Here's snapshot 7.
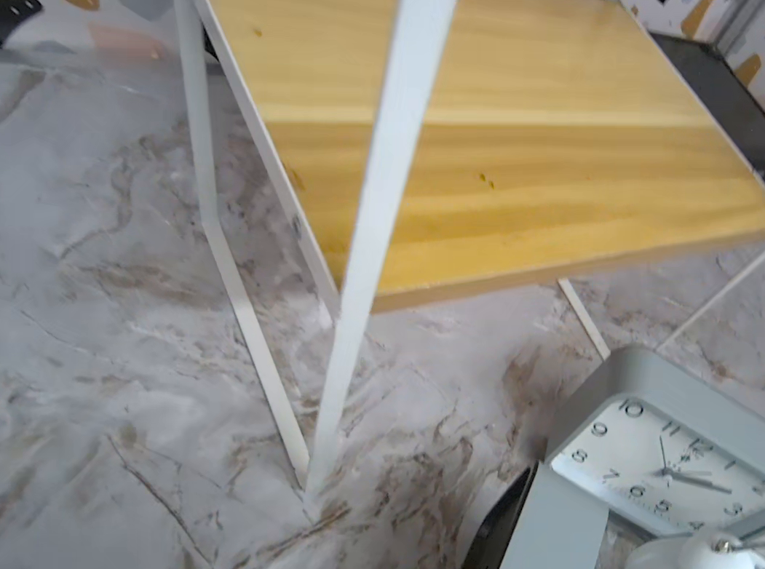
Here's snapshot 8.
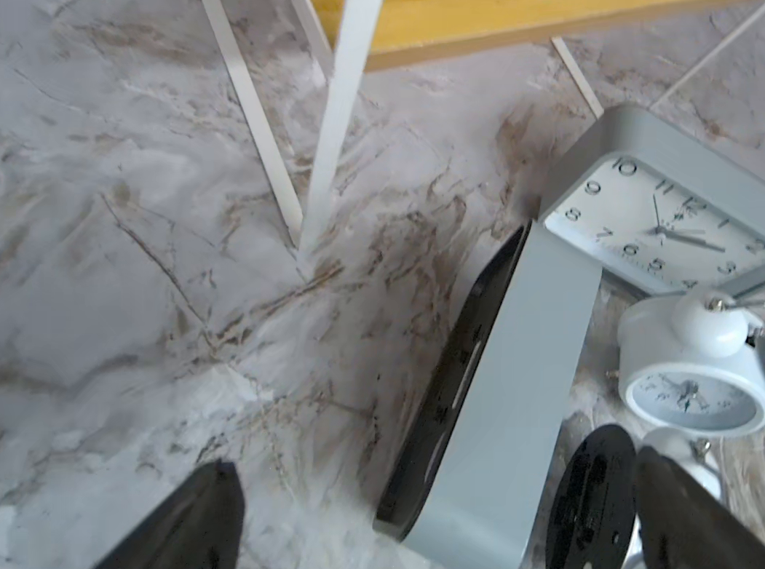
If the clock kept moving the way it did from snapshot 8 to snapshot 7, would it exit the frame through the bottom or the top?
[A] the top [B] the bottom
[B]
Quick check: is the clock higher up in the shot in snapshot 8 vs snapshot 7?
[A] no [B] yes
[B]
